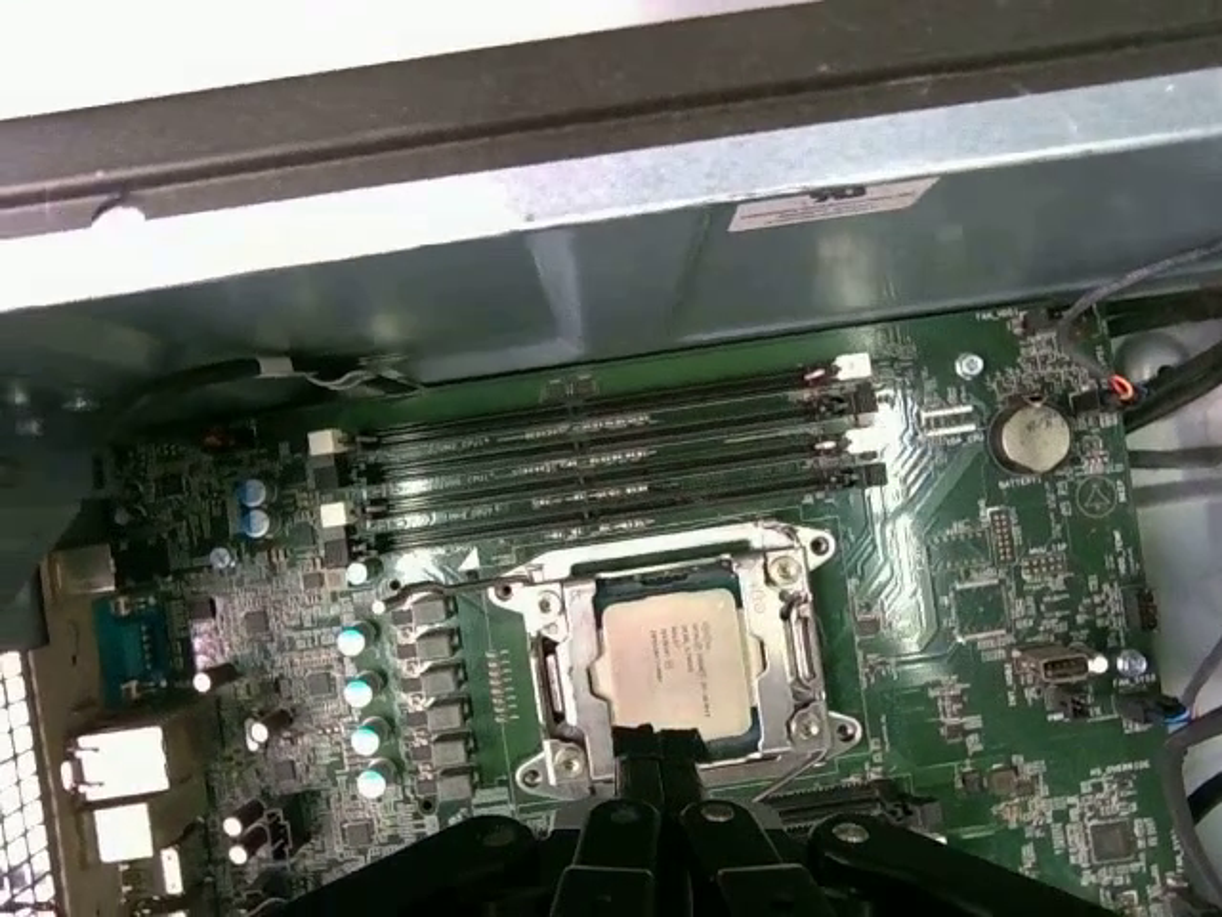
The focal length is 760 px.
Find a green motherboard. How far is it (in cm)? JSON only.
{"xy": [948, 457], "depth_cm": 22.4}
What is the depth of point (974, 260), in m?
0.169
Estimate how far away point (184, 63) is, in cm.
7.4
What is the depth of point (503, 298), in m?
0.155
